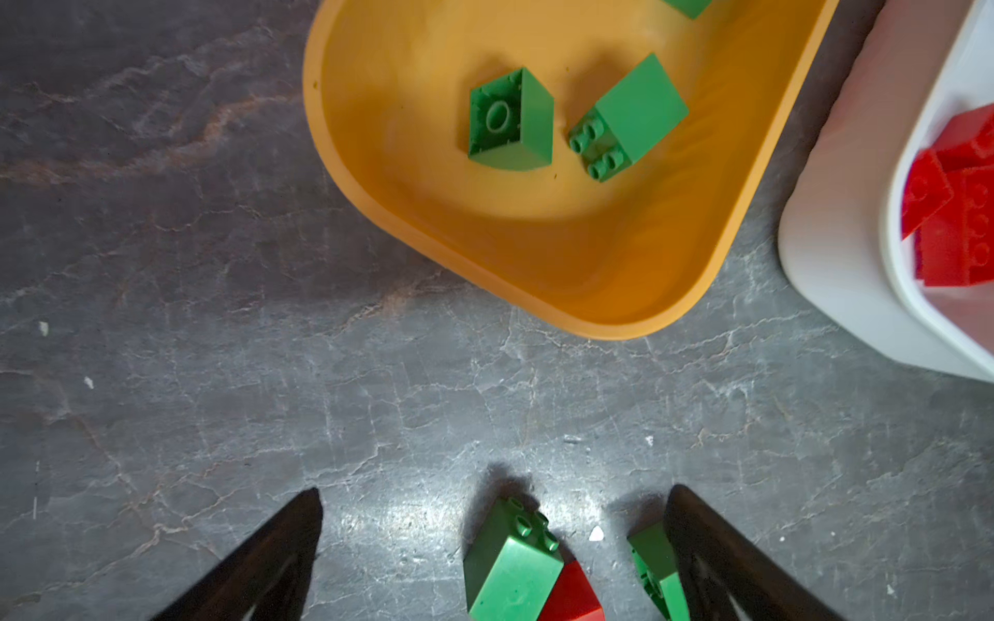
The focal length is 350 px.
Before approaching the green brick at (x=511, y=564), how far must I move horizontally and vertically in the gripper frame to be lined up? right: 1.0 cm; down: 8.4 cm
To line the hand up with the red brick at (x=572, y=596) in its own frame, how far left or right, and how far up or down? right: 4.2 cm; down: 11.5 cm
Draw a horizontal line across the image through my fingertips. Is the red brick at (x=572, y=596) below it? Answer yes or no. yes
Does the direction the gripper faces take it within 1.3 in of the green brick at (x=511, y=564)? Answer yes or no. no
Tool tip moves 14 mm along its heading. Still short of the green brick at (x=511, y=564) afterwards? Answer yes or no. yes
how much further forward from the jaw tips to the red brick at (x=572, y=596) 3.5 cm
